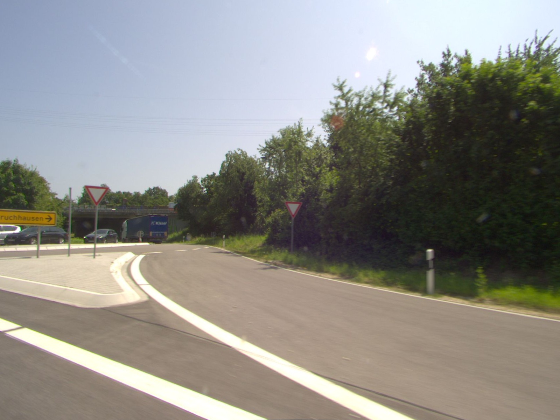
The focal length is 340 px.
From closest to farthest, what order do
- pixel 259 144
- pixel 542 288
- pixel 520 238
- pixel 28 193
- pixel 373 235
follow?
1. pixel 542 288
2. pixel 520 238
3. pixel 373 235
4. pixel 259 144
5. pixel 28 193

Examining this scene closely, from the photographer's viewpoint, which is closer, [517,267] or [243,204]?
[517,267]

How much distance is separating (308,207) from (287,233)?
3.26 meters

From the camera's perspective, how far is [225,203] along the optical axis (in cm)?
4287

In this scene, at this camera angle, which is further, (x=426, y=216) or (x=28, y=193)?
(x=28, y=193)

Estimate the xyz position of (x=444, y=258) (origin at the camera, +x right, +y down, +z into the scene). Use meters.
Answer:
(6.33, 1.78, 12.94)

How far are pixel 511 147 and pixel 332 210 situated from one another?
922cm

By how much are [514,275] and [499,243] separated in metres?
1.11

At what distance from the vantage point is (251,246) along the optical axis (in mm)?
27618

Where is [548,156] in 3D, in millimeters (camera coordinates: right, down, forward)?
(7685, -1468, 9531)

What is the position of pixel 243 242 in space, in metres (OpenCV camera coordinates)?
(-3.13, 2.65, 29.47)

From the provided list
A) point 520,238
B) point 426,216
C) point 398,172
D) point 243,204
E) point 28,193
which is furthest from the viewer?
point 243,204

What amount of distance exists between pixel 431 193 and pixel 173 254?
1276 cm

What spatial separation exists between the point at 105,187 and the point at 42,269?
476 centimetres

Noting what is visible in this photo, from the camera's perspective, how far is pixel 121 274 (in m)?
9.87

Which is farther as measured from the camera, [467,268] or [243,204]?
[243,204]

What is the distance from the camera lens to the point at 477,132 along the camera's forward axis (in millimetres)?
12621

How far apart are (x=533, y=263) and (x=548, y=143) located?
11.5 feet

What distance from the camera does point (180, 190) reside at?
69.9 m

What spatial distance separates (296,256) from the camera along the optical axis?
56.8 feet

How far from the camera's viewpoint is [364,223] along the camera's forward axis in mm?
16021

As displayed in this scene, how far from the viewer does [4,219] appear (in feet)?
40.1

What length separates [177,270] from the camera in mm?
11542
